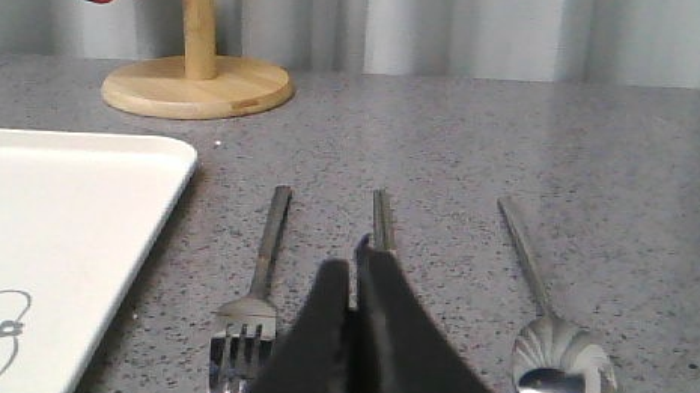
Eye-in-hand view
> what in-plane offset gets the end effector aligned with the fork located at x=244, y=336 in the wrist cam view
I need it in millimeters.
41 left, then 104 down
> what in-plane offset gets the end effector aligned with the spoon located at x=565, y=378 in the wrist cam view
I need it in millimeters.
77 right, then 117 down
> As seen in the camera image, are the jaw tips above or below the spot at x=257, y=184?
below
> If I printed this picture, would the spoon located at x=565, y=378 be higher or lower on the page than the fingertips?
lower
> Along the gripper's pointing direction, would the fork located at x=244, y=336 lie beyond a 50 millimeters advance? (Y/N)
Y
